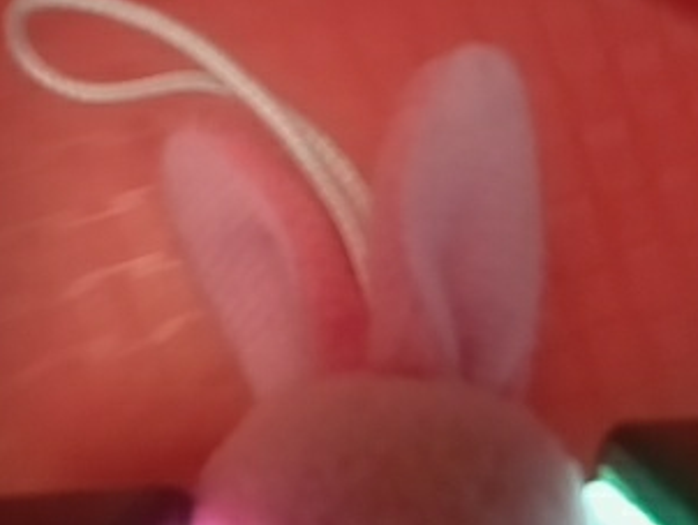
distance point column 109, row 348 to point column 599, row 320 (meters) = 0.059
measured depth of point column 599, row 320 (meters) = 0.093
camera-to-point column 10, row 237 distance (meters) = 0.090
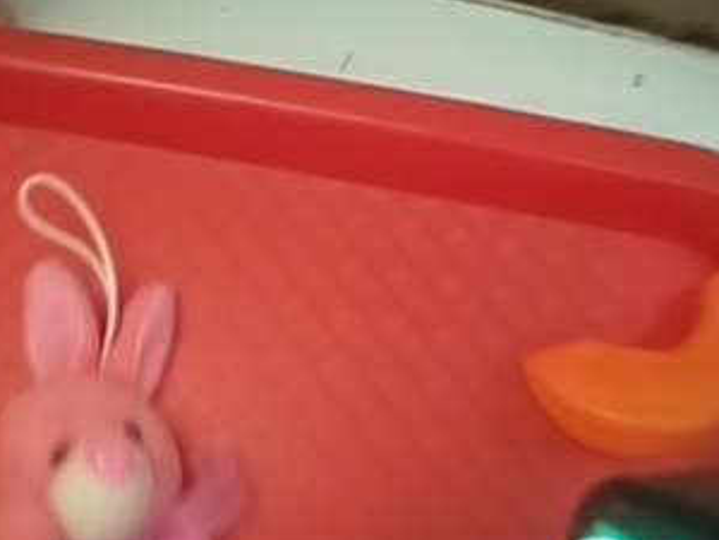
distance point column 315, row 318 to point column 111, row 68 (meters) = 0.068
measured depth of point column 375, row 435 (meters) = 0.165
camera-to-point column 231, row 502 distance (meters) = 0.152
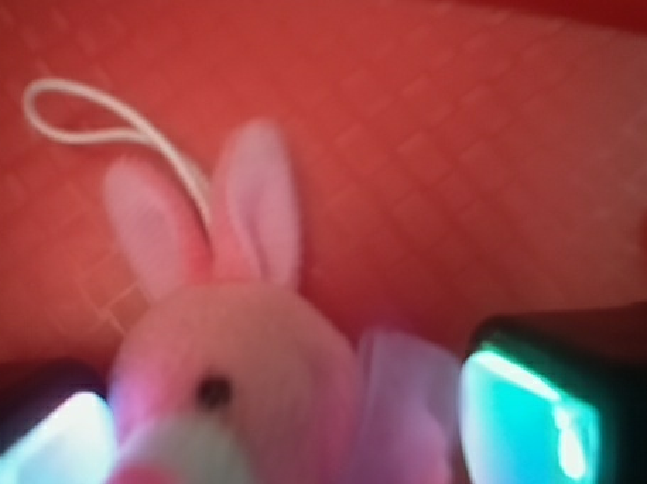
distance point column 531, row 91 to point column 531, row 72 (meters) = 0.004
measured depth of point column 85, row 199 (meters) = 0.076
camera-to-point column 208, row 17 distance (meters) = 0.082
